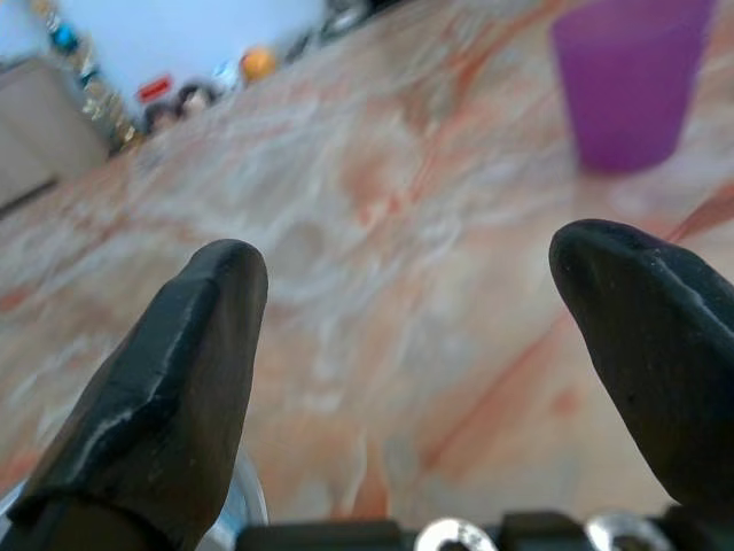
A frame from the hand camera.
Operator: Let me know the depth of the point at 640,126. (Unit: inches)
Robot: about 9 inches
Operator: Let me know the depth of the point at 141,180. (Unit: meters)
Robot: about 0.58 meters
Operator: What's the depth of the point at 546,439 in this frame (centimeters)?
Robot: about 16 centimeters
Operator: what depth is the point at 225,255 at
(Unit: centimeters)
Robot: about 8 centimeters
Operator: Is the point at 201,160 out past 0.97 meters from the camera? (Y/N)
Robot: N
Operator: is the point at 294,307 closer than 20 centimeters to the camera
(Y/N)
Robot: N
